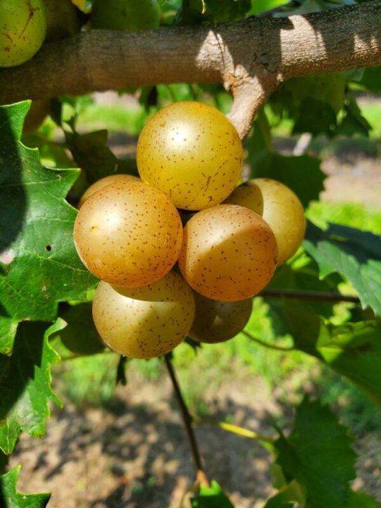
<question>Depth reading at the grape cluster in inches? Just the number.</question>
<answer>8.0</answer>
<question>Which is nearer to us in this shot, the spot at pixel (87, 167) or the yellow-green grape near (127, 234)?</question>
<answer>yellow-green grape near (127, 234)</answer>
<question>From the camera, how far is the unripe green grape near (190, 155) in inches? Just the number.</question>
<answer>8.1</answer>
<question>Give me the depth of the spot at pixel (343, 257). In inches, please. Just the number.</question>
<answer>11.9</answer>
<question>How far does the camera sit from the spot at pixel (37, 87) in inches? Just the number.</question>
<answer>9.4</answer>
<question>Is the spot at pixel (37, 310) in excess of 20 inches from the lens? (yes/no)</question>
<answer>No</answer>
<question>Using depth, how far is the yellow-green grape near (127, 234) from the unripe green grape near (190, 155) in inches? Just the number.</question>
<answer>1.1</answer>
